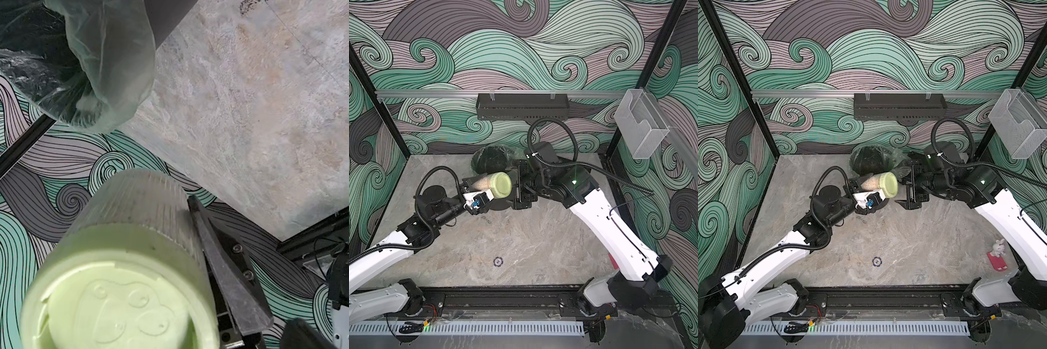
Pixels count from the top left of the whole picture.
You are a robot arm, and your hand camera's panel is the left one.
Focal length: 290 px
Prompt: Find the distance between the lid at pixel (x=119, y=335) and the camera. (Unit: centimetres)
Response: 11.9

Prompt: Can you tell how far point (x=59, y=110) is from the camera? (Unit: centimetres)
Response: 31.0

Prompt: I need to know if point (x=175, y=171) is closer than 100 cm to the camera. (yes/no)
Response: Yes

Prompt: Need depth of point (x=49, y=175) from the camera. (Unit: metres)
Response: 0.792

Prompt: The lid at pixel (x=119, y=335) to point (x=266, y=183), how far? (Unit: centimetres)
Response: 52.9

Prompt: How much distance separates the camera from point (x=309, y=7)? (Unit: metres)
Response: 0.348

